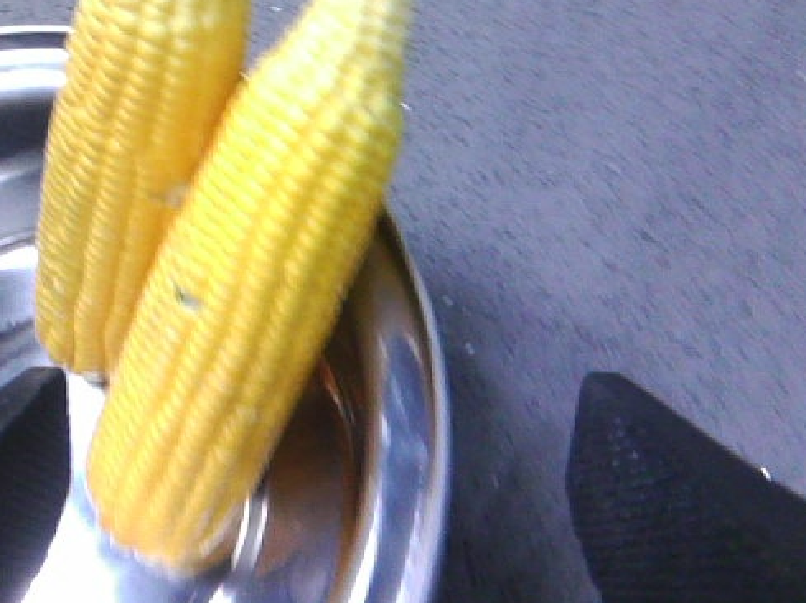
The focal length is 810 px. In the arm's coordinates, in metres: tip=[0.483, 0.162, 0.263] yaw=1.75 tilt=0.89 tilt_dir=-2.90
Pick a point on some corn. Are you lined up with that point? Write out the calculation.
Corn: pixel (266, 244)
Spot straight below the gripper: (349, 526)
Error right in the picture ≈ -0.017 m
Error up in the picture ≈ 0.053 m
Picture right, in the arm's axes = (cos(yaw), sin(yaw)) = (cos(1.75), sin(1.75)) = (-0.178, 0.984)
Picture up, in the arm's axes = (-sin(yaw), cos(yaw)) = (-0.984, -0.178)
Move = error right * picture right + error up * picture up = -0.017 * (-0.178, 0.984) + 0.053 * (-0.984, -0.178) = (-0.049, -0.026) m
New position = tip + move = (0.483, 0.162) + (-0.049, -0.026) = (0.434, 0.136) m
Distance to move = sqrt((-0.049)^2 + (-0.026)^2) = 0.055 m
Lined up (within 0.02 m)? 0.055 >= 0.02, so no
